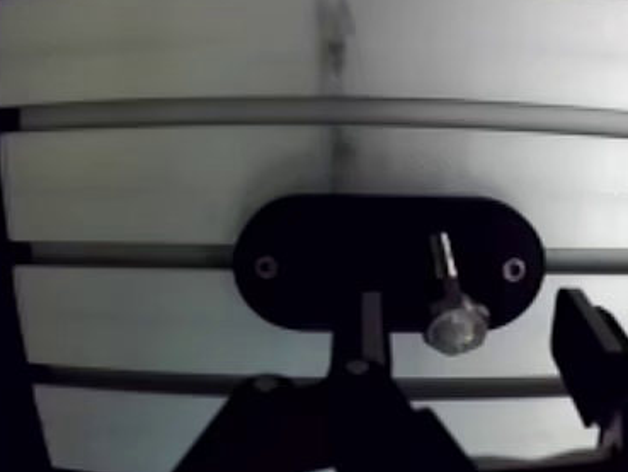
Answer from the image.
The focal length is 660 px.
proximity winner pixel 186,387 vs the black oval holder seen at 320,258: the black oval holder seen at 320,258
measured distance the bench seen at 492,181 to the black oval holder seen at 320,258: 6.3 centimetres
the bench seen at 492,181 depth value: 21.4 centimetres
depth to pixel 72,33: 20.7 centimetres
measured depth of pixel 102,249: 23.4 centimetres
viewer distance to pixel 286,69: 20.7 centimetres
